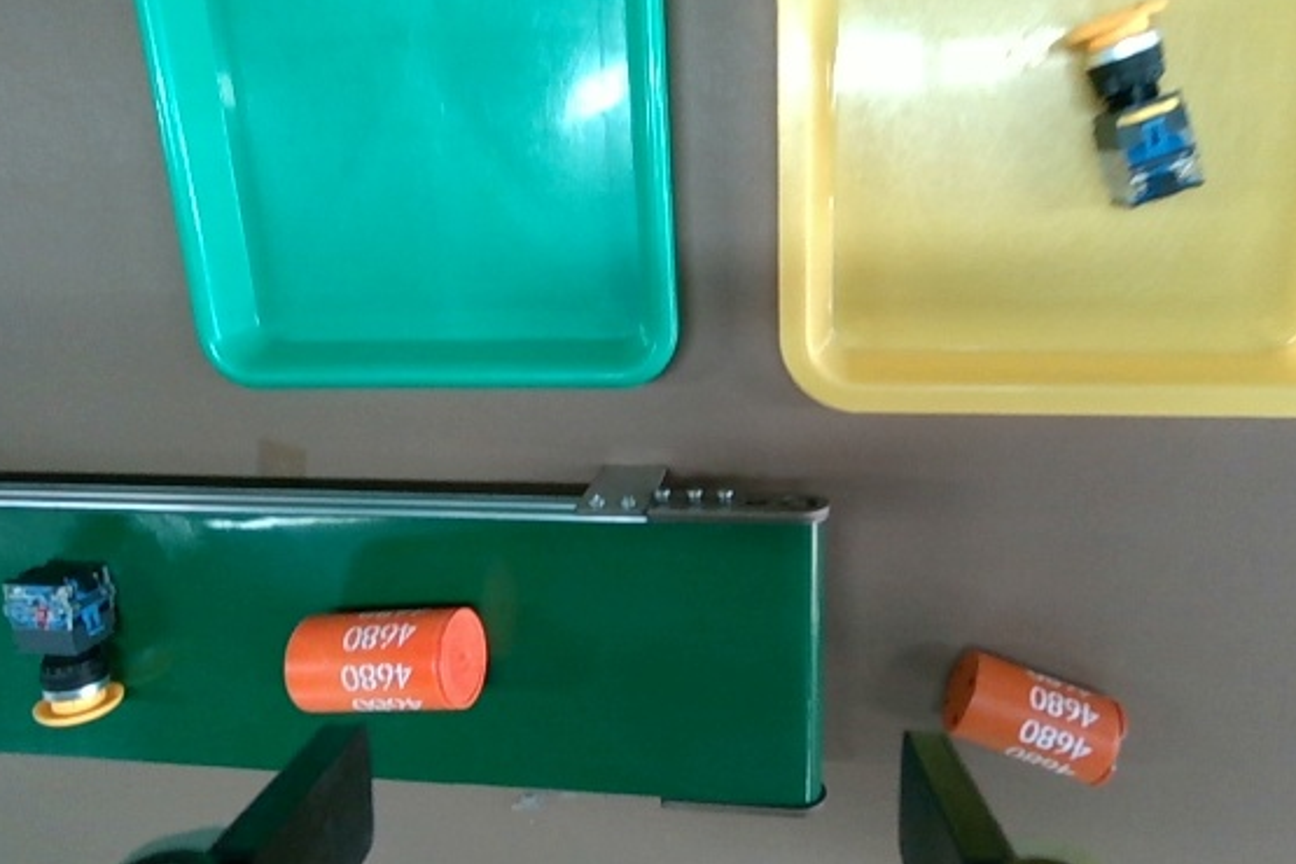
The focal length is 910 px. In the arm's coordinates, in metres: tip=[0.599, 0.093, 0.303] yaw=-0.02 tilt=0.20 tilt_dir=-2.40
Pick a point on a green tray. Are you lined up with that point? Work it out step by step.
Green tray: pixel (409, 52)
Going straight down, the gripper lands at: (764, 392)
Offset right in the picture ≈ -0.170 m
Offset up in the picture ≈ 0.166 m
Picture right, in the arm's axes = (cos(yaw), sin(yaw)) = (cos(-0.02), sin(-0.02)) = (1.000, -0.020)
Picture up, in the arm's axes = (-sin(yaw), cos(yaw)) = (0.020, 1.000)
Move = offset right · picture right + offset up · picture up = -0.170 · (1.000, -0.020) + 0.166 · (0.020, 1.000) = (-0.167, 0.169) m
Target = tip + move = (0.599, 0.093) + (-0.167, 0.169) = (0.432, 0.262) m
Distance to move = √((-0.167)² + 0.169²) = 0.238 m
Lined up (within 0.02 m)? 0.238 ≥ 0.02, so no
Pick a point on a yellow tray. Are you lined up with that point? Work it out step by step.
Yellow tray: pixel (965, 274)
Going straight down, the gripper lands at: (764, 392)
Offset right in the picture ≈ 0.095 m
Offset up in the picture ≈ 0.059 m
Picture right, in the arm's axes = (cos(yaw), sin(yaw)) = (cos(-0.02), sin(-0.02)) = (1.000, -0.020)
Picture up, in the arm's axes = (-sin(yaw), cos(yaw)) = (0.020, 1.000)
Move = offset right · picture right + offset up · picture up = 0.095 · (1.000, -0.020) + 0.059 · (0.020, 1.000) = (0.096, 0.057) m
Target = tip + move = (0.599, 0.093) + (0.096, 0.057) = (0.695, 0.150) m
Distance to move = √(0.096² + 0.057²) = 0.112 m
Lined up (within 0.02 m)? 0.112 ≥ 0.02, so no
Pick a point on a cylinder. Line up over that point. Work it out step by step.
Cylinder: pixel (353, 659)
Going straight down, the gripper lands at: (764, 392)
Offset right in the picture ≈ -0.187 m
Offset up in the picture ≈ -0.114 m
Picture right, in the arm's axes = (cos(yaw), sin(yaw)) = (cos(-0.02), sin(-0.02)) = (1.000, -0.020)
Picture up, in the arm's axes = (-sin(yaw), cos(yaw)) = (0.020, 1.000)
Move = offset right · picture right + offset up · picture up = -0.187 · (1.000, -0.020) + (-0.114) · (0.020, 1.000) = (-0.189, -0.110) m
Target = tip + move = (0.599, 0.093) + (-0.189, -0.110) = (0.410, -0.017) m
Distance to move = √((-0.189)² + (-0.110)²) = 0.219 m
Already lined up (within 0.02 m)? 0.219 ≥ 0.02, so no
